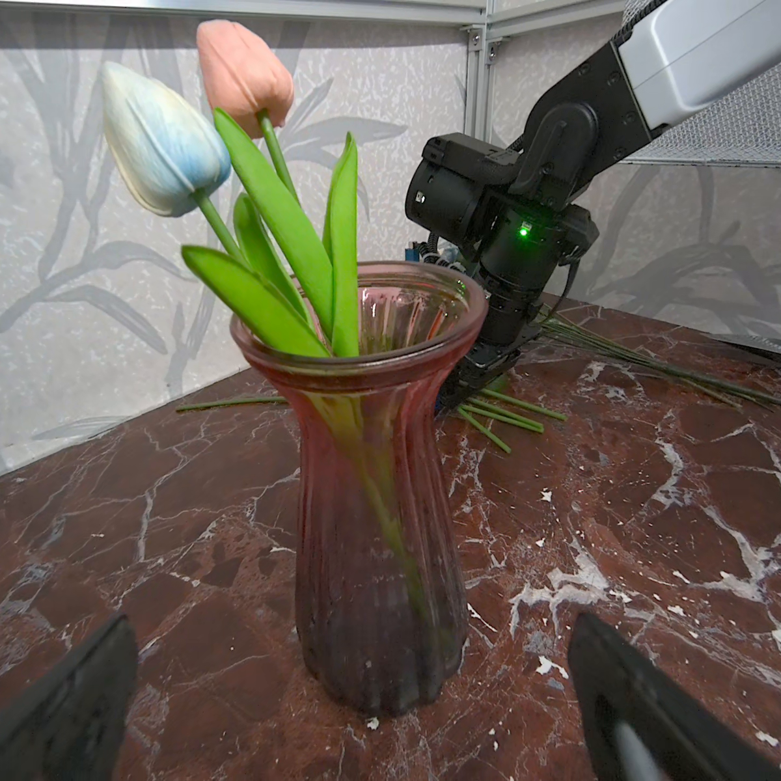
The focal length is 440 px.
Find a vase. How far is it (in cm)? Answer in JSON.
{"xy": [377, 592], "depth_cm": 20.6}
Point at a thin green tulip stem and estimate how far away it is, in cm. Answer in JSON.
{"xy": [265, 120], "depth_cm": 17.7}
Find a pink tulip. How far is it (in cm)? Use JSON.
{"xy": [247, 82], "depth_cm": 16.4}
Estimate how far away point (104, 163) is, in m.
0.467
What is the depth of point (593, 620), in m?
0.090
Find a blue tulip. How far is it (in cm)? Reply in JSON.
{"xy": [169, 153], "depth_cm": 14.0}
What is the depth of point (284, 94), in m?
0.174
